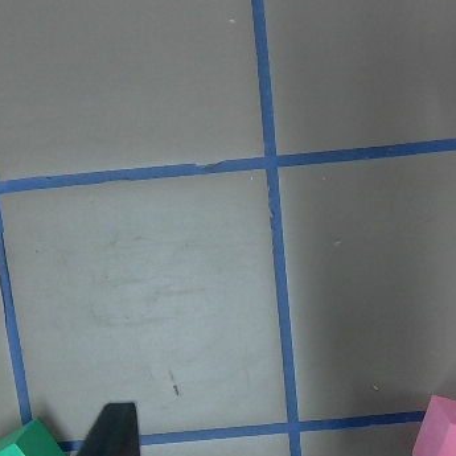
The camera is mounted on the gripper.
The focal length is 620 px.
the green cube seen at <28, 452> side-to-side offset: Left: 9 in
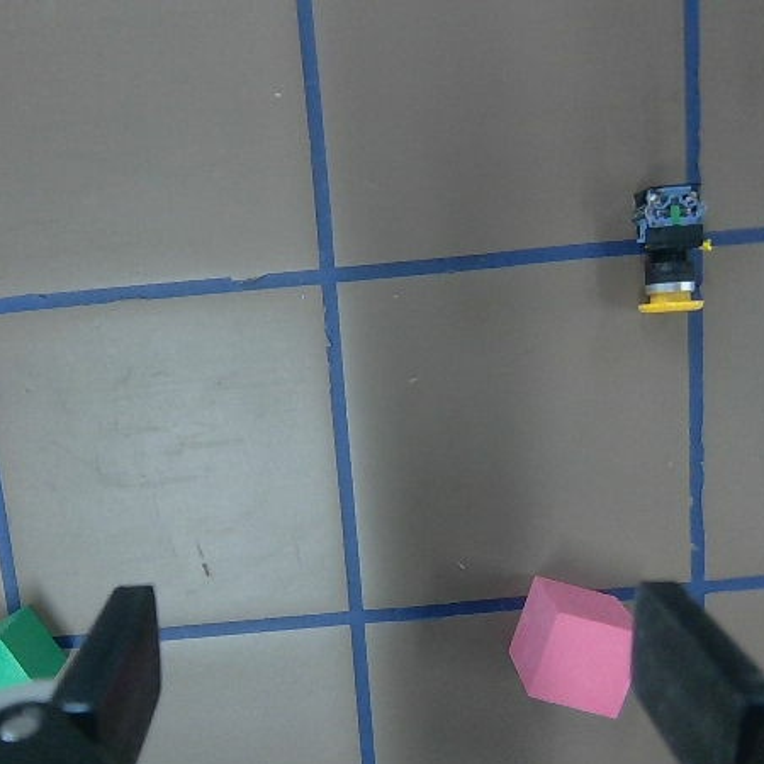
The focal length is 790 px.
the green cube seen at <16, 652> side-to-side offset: Left: 9 in
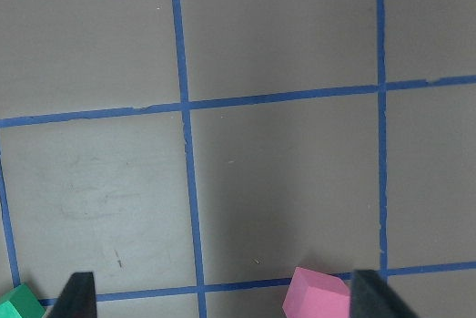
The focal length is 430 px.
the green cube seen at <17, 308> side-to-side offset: Left: 9 in
